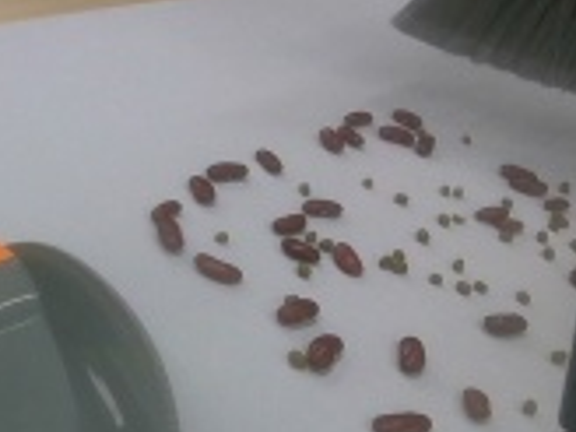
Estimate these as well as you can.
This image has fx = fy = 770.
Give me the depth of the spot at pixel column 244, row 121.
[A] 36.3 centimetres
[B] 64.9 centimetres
[A] 36.3 centimetres

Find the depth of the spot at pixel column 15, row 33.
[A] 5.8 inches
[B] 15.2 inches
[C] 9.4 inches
[B] 15.2 inches

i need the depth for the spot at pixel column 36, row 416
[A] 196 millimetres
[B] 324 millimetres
[A] 196 millimetres

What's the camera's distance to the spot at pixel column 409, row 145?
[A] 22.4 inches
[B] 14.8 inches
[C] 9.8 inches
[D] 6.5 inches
[B] 14.8 inches

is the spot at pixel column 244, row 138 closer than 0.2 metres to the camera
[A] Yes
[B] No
[B] No

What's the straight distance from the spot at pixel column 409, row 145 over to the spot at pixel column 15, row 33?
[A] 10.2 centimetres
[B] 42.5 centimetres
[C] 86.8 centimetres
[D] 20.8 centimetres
[D] 20.8 centimetres

